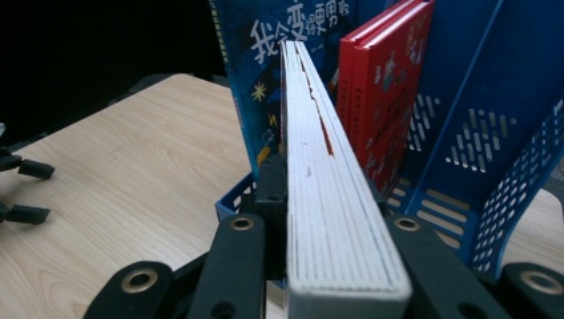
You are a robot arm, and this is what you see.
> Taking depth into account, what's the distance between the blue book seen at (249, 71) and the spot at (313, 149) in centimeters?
I get 17cm.
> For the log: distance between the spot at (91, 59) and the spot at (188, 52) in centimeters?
About 49cm, straight-line.
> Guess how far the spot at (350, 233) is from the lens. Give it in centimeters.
The depth is 6cm.
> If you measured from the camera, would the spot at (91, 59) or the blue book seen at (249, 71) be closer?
Closer: the blue book seen at (249, 71)
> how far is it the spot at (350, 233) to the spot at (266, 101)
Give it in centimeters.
I get 22cm.
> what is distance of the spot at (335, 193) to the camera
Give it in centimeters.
It's about 7cm away.
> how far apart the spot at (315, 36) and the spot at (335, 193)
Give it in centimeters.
My estimate is 27cm.
